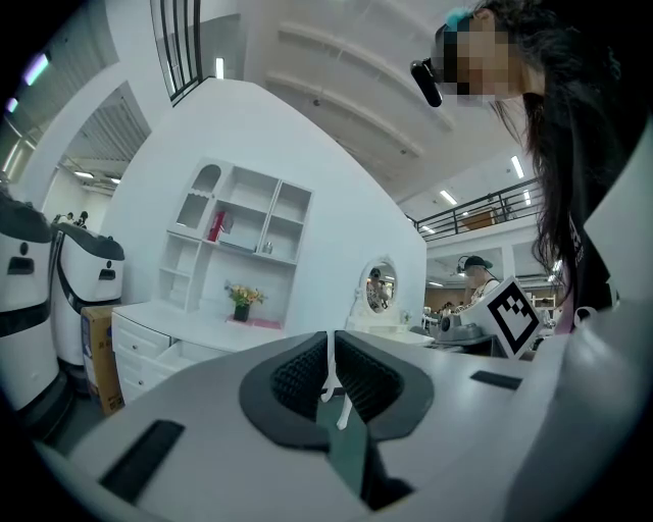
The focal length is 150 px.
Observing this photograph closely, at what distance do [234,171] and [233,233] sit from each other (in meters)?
0.507

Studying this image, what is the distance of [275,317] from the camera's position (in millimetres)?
1183

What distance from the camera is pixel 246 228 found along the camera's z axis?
3.878 ft

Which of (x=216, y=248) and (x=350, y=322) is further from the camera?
(x=350, y=322)

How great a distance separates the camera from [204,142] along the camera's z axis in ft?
3.425

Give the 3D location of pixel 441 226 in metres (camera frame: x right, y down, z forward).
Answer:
(3.078, -0.872, 3.614)

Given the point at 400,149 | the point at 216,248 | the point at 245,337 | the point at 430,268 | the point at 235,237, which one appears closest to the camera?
the point at 245,337

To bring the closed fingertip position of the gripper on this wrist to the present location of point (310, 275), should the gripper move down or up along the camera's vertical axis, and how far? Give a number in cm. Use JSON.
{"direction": "down", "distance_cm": 9.6}

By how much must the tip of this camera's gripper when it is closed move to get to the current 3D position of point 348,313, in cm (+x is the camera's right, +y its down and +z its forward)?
(18.8, 48.5, 134.4)

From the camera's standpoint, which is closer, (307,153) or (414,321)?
(307,153)

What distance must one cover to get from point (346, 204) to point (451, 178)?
4.232m

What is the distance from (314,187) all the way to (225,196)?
2.695 ft

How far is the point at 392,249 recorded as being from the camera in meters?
1.761

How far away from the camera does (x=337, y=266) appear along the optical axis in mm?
1448

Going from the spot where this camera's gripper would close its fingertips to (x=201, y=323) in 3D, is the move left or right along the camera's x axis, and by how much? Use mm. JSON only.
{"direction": "left", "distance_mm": 745}

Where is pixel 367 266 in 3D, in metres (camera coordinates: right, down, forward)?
(0.409, 0.082, 1.568)

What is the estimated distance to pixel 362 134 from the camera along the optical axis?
3.909 meters

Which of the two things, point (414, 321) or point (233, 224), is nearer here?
point (233, 224)

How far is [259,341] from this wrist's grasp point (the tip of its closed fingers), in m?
0.857

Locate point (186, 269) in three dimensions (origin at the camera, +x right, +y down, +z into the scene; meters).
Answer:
(-1.118, 0.086, 0.957)

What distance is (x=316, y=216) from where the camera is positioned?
1.418 metres

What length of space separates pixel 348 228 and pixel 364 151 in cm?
449.1

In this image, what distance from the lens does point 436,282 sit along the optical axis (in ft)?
17.014

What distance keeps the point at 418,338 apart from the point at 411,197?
187.56 inches

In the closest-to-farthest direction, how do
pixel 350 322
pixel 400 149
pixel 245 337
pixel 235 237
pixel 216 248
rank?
pixel 245 337, pixel 235 237, pixel 216 248, pixel 350 322, pixel 400 149

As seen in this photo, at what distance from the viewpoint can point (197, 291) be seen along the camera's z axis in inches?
35.76

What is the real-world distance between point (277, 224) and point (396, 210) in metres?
1.531
